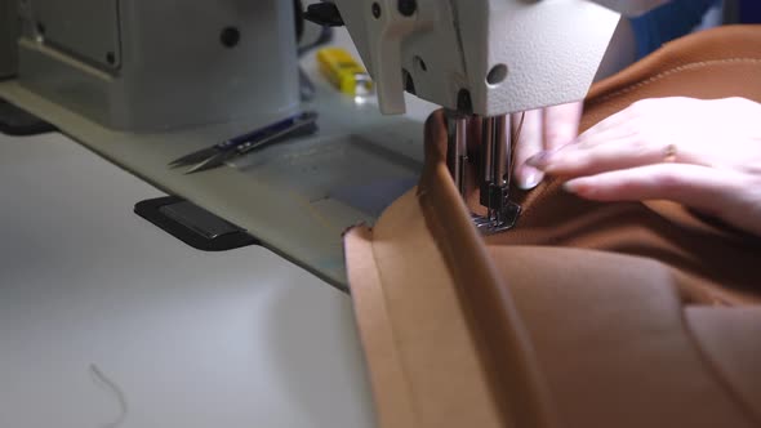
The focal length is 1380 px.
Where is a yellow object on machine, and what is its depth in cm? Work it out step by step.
Location: (345, 71)
Edges: (319, 50), (370, 93)
Span in the image = sqrt((370 - 319)**2 + (93 - 50)**2) = 67 px
Real span ~ 5.4 cm
Depth = focal length * real span / span in the image = 1380 * 5.4 / 67 = 111.2 cm
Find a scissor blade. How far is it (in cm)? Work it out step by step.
Location: (194, 157)
Edges: (169, 165), (218, 150)
Span in the image = sqrt((218 - 169)**2 + (165 - 150)**2) = 51 px
Real span ~ 3.4 cm
Depth = focal length * real span / span in the image = 1380 * 3.4 / 51 = 92.0 cm
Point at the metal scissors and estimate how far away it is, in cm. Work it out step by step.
Location: (247, 143)
Edges: (170, 166), (316, 117)
Span in the image = sqrt((316 - 170)**2 + (166 - 117)**2) = 154 px
Real span ~ 10.4 cm
Depth = focal length * real span / span in the image = 1380 * 10.4 / 154 = 93.2 cm
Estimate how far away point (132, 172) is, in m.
0.90
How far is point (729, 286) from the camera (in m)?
0.67
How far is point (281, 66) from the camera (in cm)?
103.8
